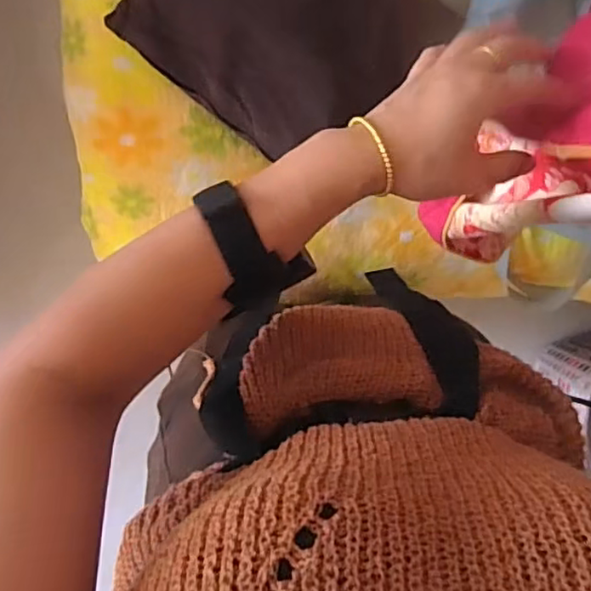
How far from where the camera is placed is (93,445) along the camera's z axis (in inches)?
11.10

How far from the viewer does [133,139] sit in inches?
33.36

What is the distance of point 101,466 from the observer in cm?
28.9

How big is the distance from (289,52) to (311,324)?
1.684ft

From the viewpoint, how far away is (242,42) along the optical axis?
2.597 feet

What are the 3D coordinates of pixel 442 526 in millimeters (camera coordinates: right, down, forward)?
(52, 81, 215)

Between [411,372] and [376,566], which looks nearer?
[376,566]

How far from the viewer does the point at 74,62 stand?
878 millimetres

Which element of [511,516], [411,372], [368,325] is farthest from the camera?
[368,325]

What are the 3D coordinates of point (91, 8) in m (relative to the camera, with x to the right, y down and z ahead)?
(-0.281, -0.396, 0.836)

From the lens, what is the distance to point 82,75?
0.864 metres

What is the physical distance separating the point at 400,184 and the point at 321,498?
17.9cm

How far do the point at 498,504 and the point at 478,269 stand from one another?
0.785 meters

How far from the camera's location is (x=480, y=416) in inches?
13.80

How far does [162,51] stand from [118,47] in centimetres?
6.9

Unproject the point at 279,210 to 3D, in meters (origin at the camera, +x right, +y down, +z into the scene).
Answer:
(-0.008, -0.043, 0.307)

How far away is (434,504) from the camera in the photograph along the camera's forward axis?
0.224 metres

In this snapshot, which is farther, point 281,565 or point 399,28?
point 399,28

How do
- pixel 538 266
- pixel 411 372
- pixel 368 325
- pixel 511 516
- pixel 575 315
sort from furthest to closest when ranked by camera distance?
pixel 575 315
pixel 538 266
pixel 368 325
pixel 411 372
pixel 511 516

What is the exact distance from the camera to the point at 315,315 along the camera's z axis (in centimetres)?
41.2

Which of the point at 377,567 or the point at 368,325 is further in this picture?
the point at 368,325

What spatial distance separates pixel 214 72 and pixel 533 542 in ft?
2.421
